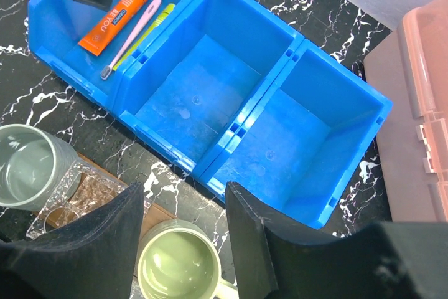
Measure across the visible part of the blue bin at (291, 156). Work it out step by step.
Real size ~ 14.9 cm
Edges: (253, 110), (348, 181)
Size in pixels = sqrt((348 - 253)**2 + (181 - 110)**2) = 119 px
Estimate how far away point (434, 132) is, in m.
0.361
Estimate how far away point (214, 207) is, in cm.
42.0
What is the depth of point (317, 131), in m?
0.464
